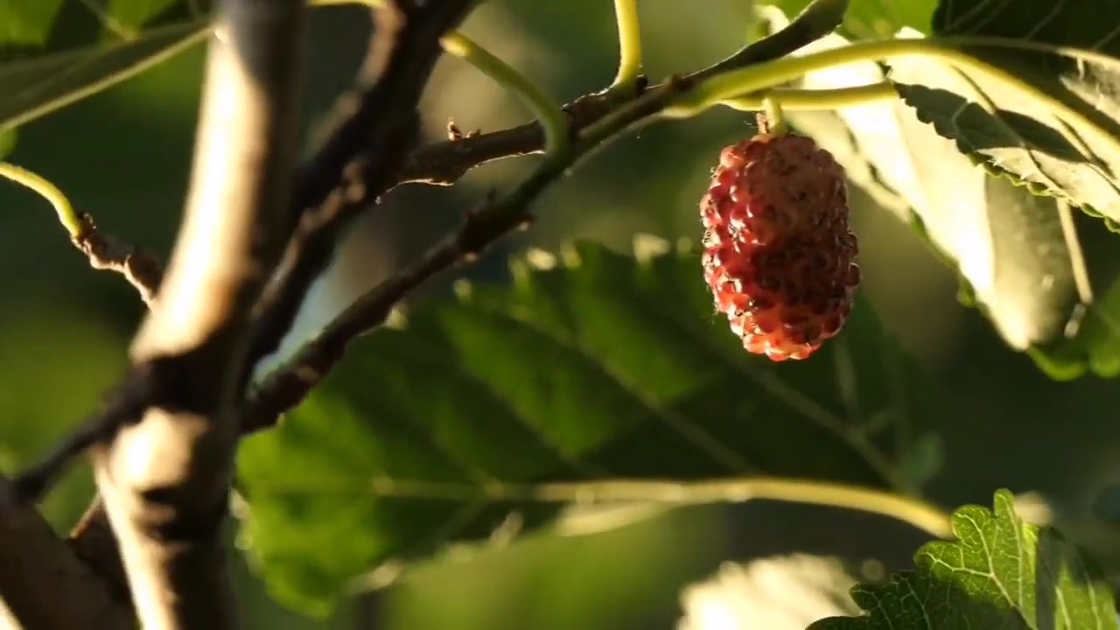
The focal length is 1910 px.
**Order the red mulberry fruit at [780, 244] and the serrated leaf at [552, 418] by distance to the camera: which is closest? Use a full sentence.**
Of the two, the red mulberry fruit at [780, 244] and the serrated leaf at [552, 418], the one nearest the camera is the red mulberry fruit.

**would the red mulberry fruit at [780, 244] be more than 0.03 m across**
No.

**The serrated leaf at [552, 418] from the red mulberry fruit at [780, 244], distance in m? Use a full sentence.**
As the crow flies, the serrated leaf at [552, 418] to the red mulberry fruit at [780, 244] is 0.06 m.

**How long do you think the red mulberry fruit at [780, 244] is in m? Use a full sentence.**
Taking its longest dimension, the red mulberry fruit at [780, 244] measures about 0.02 m.

